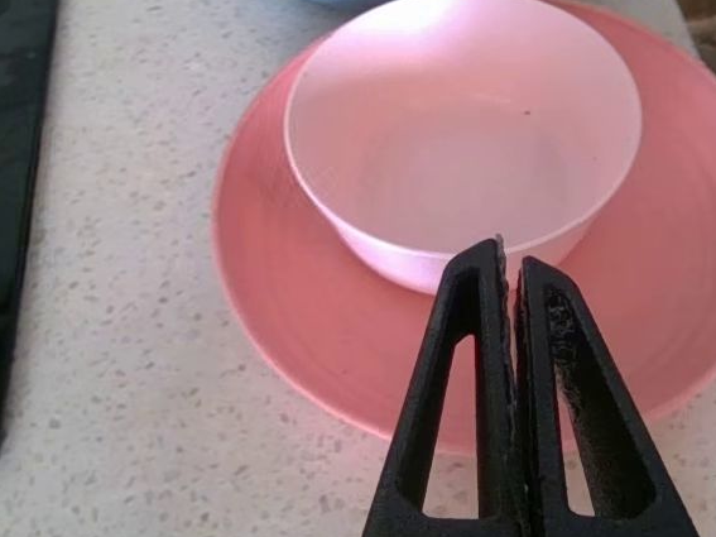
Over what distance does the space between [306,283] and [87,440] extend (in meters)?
0.095

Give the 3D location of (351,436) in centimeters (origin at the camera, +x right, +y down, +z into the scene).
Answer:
(-0.2, 5.9, 28.4)

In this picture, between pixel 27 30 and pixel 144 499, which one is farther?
pixel 27 30

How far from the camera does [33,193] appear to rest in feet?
1.187

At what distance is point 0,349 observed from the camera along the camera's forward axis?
1.050 feet

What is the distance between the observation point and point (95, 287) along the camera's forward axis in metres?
0.331

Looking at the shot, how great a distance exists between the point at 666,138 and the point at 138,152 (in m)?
0.222

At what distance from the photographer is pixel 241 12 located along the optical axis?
0.408 meters

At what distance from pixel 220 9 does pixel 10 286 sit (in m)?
0.169

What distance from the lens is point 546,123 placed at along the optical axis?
0.313m

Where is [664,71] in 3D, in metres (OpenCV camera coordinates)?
(0.121, -0.077, 0.318)

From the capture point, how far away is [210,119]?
1.229ft

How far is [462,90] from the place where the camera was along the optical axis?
324 mm

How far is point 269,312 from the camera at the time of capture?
0.972 feet

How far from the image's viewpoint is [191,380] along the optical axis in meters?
0.304

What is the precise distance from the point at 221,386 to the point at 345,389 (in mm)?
50

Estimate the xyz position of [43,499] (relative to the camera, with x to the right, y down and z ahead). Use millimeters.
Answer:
(-108, 80, 287)

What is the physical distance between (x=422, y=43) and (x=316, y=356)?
12.4 centimetres

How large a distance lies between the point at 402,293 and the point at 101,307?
0.118 metres

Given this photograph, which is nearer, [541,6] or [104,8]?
[541,6]
